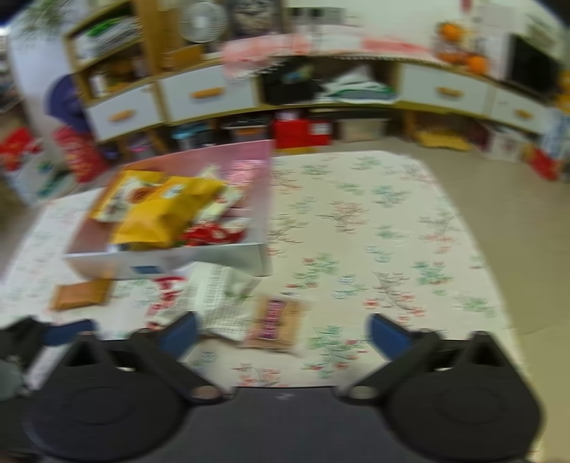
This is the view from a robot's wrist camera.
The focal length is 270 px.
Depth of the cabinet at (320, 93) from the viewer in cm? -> 87.2
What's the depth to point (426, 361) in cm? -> 6.6
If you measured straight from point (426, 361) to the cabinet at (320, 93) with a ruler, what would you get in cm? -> 103.0
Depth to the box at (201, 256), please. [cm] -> 22.8
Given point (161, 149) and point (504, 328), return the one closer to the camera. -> point (504, 328)
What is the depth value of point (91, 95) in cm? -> 78.4
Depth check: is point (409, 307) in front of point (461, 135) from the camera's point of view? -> yes
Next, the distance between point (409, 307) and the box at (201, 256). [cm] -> 19.3
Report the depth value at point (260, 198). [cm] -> 32.3
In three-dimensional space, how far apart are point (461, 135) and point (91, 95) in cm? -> 182.8
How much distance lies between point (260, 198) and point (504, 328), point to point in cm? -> 31.5
